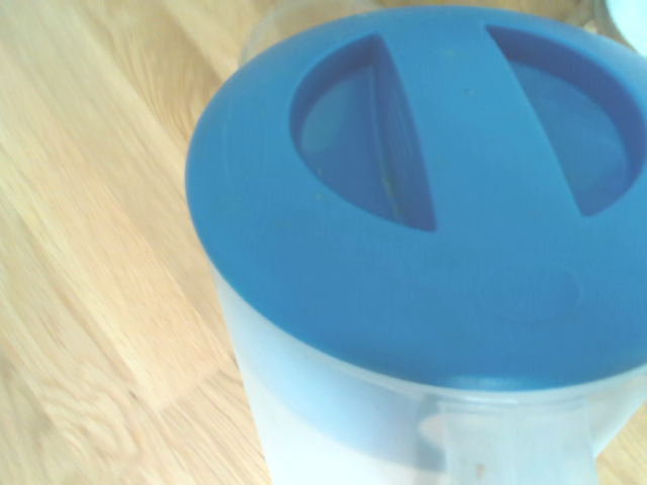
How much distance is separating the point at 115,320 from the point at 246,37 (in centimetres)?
21.0

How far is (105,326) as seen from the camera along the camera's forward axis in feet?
1.26

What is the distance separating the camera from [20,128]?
39.8 centimetres

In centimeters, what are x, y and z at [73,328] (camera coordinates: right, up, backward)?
(-15.5, -5.2, -38.3)

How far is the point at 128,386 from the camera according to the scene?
381 millimetres

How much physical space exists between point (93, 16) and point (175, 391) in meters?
0.26

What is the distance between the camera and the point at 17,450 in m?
0.37

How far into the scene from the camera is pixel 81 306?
1.263 ft

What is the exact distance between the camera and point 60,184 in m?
0.40

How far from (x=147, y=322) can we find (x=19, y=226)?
10.0cm

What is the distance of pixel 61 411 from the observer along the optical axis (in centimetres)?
37.5

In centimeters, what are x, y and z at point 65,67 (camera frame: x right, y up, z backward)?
(-17.0, 11.7, -40.9)

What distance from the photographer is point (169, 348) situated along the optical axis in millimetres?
387

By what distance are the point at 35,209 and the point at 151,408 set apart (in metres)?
0.14
